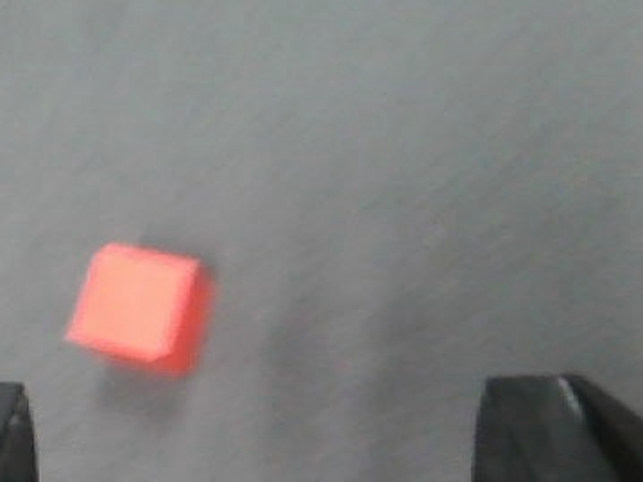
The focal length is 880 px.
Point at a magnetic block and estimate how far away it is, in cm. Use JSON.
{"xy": [145, 300], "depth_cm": 30.6}
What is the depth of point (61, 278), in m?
0.353
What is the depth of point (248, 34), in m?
0.383
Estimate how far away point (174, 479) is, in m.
0.316
